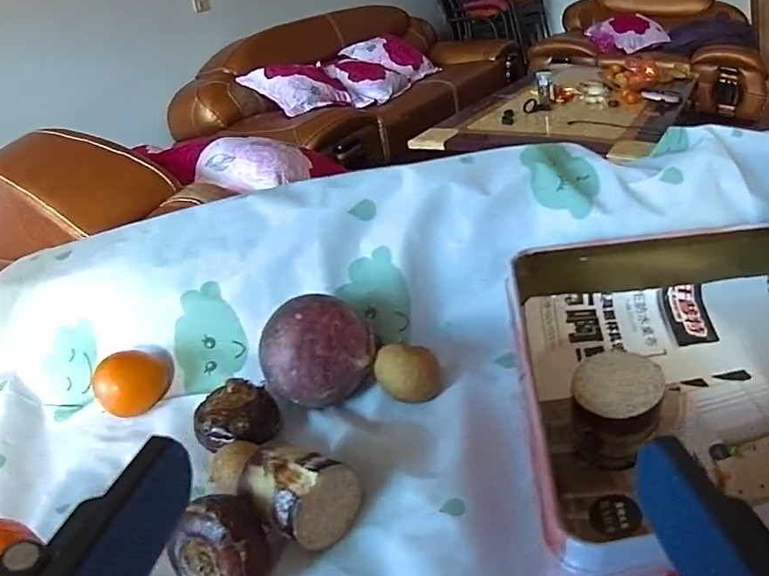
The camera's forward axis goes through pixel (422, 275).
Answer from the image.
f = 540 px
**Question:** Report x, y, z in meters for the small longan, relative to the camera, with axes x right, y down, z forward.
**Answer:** (-0.001, 0.035, 0.225)

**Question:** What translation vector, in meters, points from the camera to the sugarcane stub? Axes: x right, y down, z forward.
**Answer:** (0.070, 0.041, 0.169)

